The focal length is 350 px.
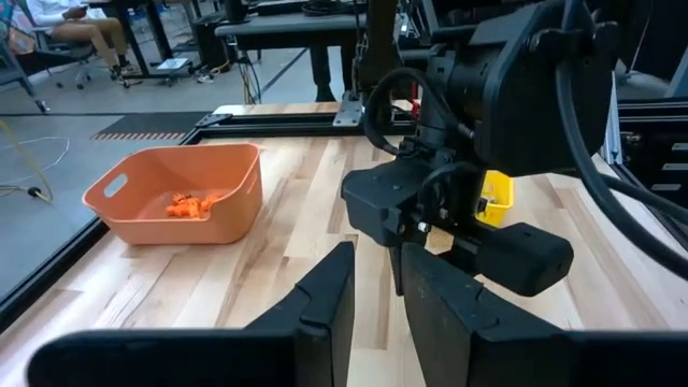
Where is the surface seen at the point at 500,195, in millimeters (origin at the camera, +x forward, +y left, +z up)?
(440, -194, 2)

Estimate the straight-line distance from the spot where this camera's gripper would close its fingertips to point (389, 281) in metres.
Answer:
0.280

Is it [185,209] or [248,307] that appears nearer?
[248,307]

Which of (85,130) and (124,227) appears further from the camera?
(85,130)

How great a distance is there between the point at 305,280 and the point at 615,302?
379 millimetres

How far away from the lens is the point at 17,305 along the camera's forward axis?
0.381 meters

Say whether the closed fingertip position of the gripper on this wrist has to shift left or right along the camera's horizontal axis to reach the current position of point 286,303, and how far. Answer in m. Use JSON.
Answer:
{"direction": "left", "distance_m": 0.022}

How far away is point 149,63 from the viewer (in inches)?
160.05

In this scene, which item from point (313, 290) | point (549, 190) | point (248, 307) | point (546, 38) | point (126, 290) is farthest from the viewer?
point (549, 190)

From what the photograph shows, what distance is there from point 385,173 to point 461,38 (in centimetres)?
9.4

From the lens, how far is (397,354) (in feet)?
1.017

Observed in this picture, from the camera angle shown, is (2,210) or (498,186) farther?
(2,210)

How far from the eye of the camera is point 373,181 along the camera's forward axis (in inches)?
9.12

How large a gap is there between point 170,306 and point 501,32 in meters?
0.391

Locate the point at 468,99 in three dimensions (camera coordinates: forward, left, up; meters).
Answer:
(0.183, -0.064, 0.051)

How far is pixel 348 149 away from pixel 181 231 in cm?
31.5

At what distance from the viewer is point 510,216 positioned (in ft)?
1.458

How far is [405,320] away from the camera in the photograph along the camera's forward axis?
336 mm

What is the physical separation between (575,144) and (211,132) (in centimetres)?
68.4

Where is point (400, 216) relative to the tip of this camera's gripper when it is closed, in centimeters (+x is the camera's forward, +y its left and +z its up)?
(9.1, -2.1, 0.8)

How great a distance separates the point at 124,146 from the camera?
2.697m

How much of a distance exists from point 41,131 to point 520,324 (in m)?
4.157

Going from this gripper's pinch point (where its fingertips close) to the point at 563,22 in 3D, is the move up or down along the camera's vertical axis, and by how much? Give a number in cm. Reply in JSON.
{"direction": "up", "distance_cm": 9.6}

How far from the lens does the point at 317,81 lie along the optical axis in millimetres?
2697

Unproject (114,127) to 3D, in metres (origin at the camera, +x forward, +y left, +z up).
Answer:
(3.022, 2.036, 0.606)

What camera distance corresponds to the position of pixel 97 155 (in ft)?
8.587

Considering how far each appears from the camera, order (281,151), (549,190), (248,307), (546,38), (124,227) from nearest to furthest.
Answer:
(546,38), (248,307), (124,227), (549,190), (281,151)
